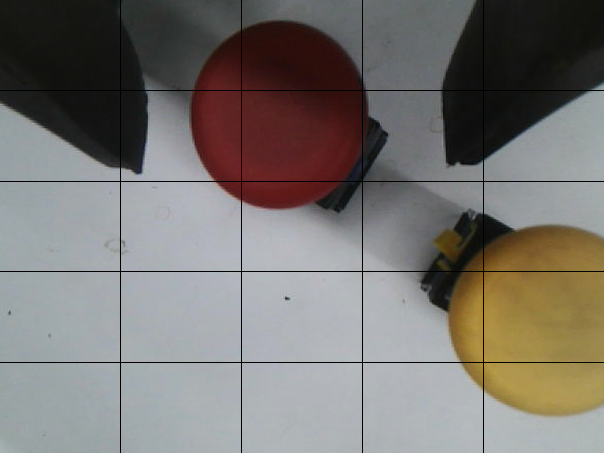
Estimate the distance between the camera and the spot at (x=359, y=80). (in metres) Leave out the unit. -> 0.104
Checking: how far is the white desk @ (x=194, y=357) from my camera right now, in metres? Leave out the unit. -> 0.194
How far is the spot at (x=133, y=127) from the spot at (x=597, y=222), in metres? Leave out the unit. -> 0.146
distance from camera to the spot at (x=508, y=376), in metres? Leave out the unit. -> 0.100
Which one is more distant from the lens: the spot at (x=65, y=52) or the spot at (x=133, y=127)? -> spot at (x=133, y=127)
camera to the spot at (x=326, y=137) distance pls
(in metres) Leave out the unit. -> 0.105
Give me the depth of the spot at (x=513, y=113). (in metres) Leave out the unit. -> 0.086
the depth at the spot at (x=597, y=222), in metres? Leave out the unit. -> 0.166
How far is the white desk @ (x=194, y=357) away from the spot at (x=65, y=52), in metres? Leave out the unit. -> 0.136
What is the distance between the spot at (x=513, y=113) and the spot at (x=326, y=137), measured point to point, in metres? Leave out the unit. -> 0.036
